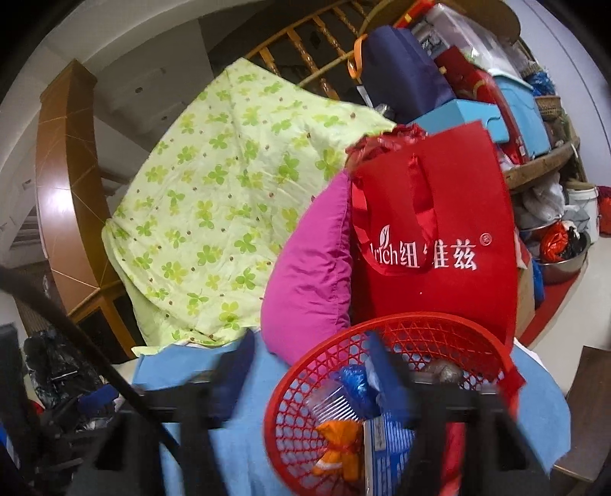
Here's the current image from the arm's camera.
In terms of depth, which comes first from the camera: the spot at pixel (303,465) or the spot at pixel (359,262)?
The spot at pixel (303,465).
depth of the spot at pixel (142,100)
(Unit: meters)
Roughly 1.714 m.
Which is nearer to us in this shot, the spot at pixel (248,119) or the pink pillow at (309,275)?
The pink pillow at (309,275).
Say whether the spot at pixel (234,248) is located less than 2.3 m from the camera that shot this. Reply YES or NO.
YES.
